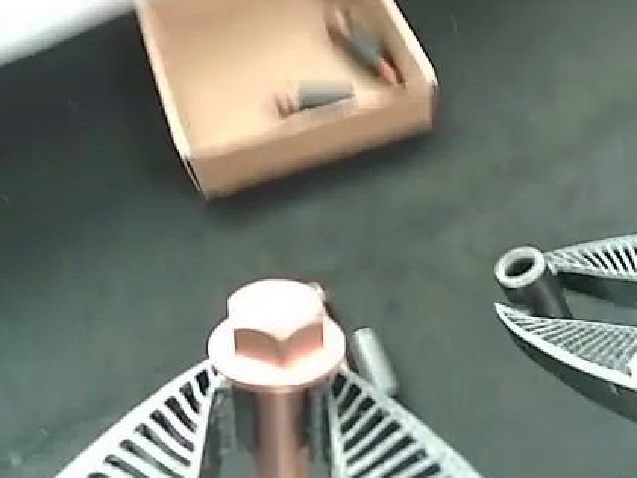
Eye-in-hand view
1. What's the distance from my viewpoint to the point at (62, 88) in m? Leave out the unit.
0.471
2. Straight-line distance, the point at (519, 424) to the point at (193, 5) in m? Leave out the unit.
0.348
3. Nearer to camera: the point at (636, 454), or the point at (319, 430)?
point at (319, 430)
